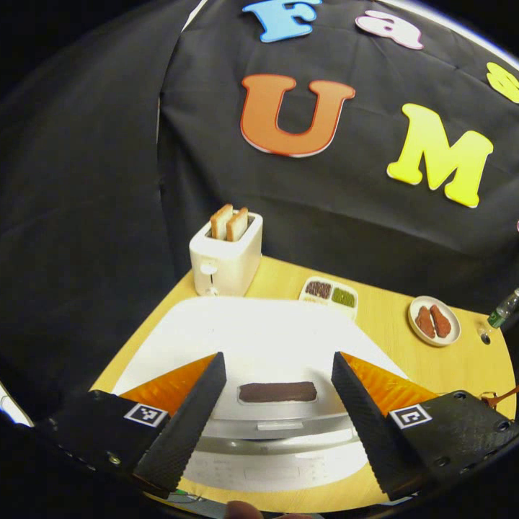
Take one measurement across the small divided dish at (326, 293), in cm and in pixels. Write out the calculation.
Physical size ≈ 16.0 cm
Opposite edges: (303, 285), (357, 305)
Size in pixels = sqrt((357 - 303)^2 + (305 - 285)^2) = 58 px
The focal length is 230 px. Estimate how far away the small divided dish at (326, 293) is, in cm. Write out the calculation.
Distance from the camera = focal length * physical size / size in pixels = 230 * 16.0 / 58 = 63.4 cm
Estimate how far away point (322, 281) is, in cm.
64.8
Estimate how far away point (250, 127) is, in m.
0.55
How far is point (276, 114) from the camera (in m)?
0.52
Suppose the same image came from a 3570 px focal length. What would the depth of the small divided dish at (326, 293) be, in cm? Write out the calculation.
Distance from the camera = focal length * physical size / size in pixels = 3570 * 16.0 / 58 = 984.8 cm
